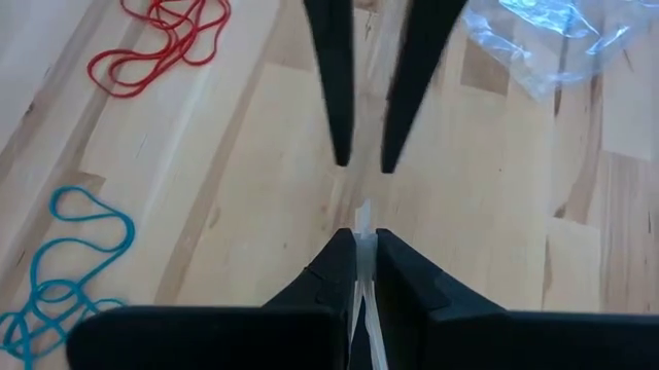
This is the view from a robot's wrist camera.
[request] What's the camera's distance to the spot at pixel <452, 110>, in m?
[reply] 0.292 m
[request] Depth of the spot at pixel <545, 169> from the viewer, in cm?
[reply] 28.0 cm
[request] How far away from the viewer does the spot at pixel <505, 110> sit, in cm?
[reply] 29.5 cm
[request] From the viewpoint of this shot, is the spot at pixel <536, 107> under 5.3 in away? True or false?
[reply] false
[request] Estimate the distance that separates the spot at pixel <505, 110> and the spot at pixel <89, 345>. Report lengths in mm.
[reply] 327 mm
